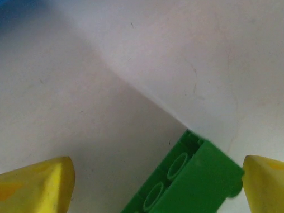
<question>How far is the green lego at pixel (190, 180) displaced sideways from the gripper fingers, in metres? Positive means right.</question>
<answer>+0.012</answer>
